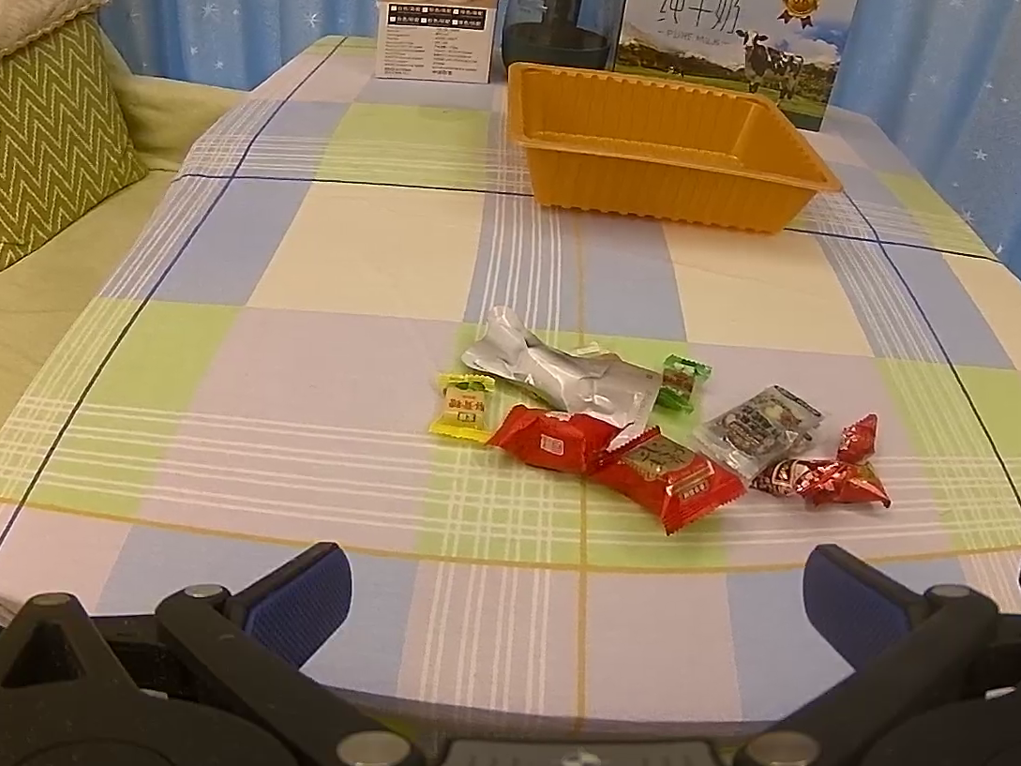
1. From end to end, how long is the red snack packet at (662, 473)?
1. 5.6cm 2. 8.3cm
1. 5.6cm
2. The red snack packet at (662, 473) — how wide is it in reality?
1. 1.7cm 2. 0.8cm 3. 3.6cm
3. 3.6cm
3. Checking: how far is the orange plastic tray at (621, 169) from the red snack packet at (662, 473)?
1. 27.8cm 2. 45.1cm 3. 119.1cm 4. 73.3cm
1. 27.8cm
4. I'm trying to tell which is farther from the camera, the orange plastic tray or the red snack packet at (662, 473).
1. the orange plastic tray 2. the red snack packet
1. the orange plastic tray
